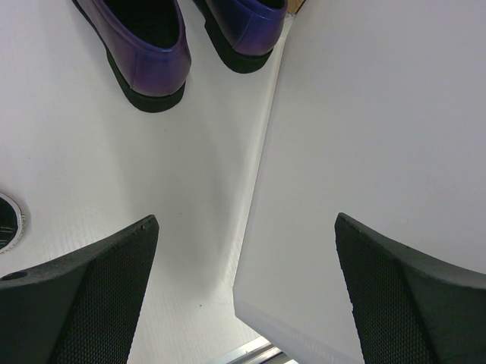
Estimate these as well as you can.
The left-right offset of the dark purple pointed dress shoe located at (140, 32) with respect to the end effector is 4.0 inches to the left.
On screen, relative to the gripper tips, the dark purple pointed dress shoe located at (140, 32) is higher.
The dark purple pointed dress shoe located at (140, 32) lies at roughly 11.3 inches from the camera.
